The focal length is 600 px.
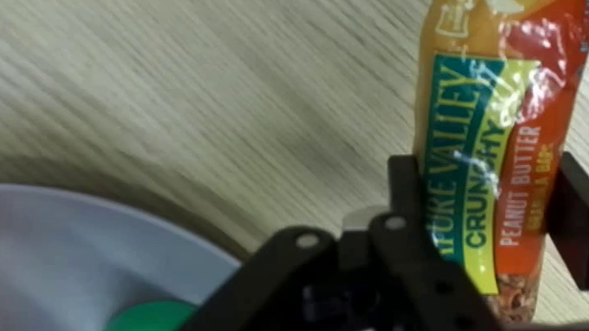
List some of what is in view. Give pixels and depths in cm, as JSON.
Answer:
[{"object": "orange-and-red wrapped granola bar", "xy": [503, 78], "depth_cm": 13.1}]

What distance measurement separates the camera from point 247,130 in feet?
0.79

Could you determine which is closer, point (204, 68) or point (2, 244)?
point (204, 68)

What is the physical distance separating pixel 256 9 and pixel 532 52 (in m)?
0.12

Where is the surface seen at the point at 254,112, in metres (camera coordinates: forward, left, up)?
(0.236, 0.015, 0.021)

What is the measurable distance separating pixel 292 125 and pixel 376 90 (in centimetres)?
3.6

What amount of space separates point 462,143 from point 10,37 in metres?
0.17

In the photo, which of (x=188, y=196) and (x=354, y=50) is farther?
(x=188, y=196)

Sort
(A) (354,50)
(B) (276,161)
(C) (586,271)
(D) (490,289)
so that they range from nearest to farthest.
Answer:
(C) (586,271)
(D) (490,289)
(A) (354,50)
(B) (276,161)

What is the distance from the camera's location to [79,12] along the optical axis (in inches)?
8.78

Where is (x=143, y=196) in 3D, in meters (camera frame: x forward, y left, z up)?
(0.254, 0.061, -0.012)

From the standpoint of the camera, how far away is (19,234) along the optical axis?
0.846 feet

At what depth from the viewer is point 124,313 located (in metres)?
0.27

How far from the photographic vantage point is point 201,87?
0.765 feet

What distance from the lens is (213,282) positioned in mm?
260

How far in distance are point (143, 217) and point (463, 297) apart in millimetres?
169

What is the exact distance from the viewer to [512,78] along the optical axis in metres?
0.13

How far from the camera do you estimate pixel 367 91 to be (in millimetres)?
231
